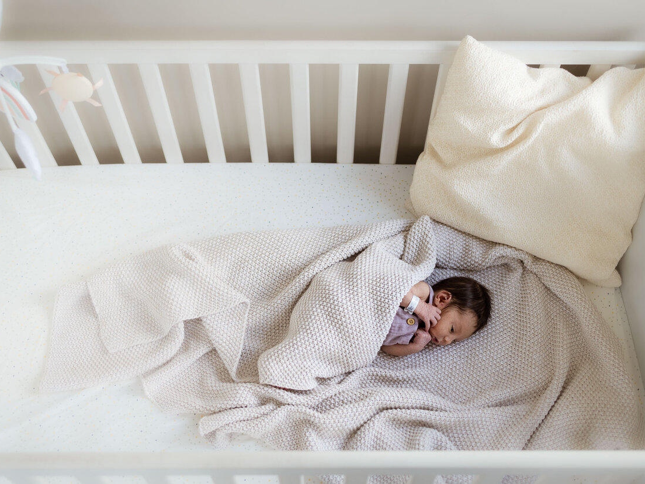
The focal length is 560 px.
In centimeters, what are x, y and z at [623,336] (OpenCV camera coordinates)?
(63, 20, 117)

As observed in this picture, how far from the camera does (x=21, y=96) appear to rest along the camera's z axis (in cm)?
89

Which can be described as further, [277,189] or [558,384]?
[277,189]

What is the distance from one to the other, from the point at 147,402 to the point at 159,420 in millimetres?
49

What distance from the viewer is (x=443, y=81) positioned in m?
1.25

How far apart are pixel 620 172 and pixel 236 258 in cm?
81

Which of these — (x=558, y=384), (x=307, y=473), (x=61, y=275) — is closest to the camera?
(x=307, y=473)

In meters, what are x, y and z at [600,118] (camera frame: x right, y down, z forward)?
(0.54, -0.24, 1.09)

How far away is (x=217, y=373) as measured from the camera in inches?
45.6

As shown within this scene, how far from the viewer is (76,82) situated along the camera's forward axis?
0.92 meters

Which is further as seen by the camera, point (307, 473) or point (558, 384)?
point (558, 384)

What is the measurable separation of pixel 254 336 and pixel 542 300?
2.04 ft

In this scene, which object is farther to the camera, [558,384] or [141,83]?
[141,83]

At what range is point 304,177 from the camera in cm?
143

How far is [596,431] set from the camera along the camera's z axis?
1.02 metres

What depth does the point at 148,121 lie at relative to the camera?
4.84 ft

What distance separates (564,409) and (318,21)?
96 cm

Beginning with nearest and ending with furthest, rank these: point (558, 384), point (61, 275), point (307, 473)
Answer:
point (307, 473)
point (558, 384)
point (61, 275)

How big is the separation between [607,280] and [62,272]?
122cm

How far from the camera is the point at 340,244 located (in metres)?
1.25

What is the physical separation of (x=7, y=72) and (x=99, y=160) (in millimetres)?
679

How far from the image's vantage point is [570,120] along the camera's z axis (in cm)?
111

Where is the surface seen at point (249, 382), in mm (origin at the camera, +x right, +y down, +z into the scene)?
(-147, 284, 1123)
